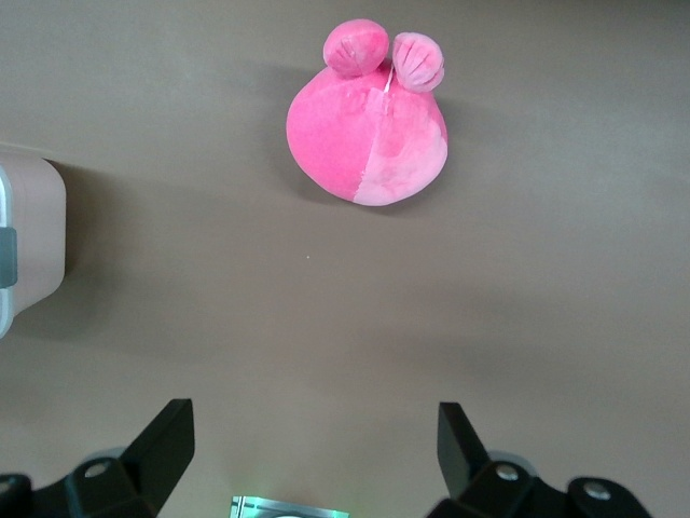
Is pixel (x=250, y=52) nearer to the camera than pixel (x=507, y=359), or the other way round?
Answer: pixel (x=250, y=52)
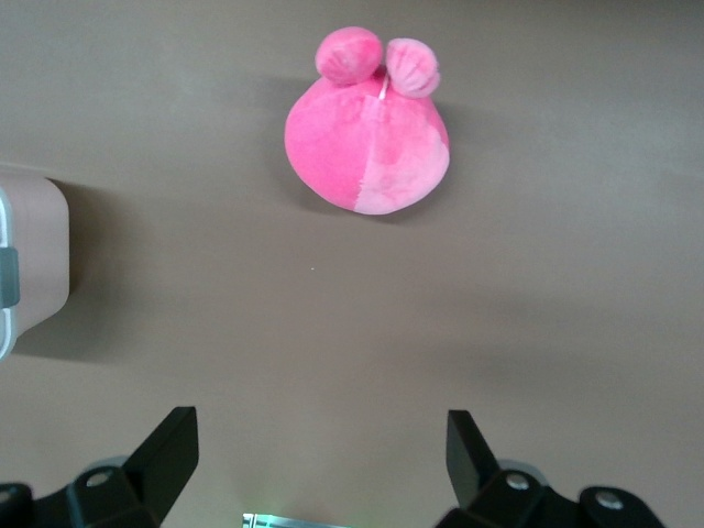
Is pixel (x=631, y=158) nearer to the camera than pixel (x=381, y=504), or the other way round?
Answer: pixel (x=631, y=158)
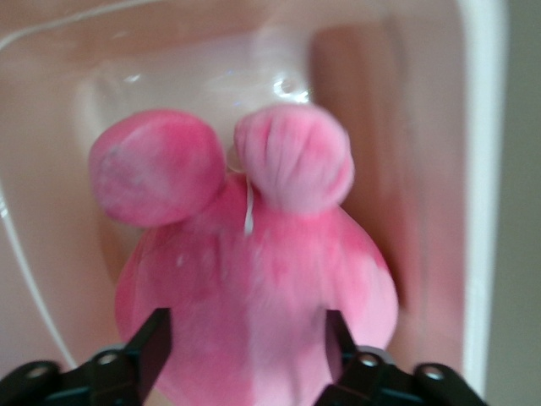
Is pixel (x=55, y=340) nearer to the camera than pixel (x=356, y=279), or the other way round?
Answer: pixel (x=356, y=279)
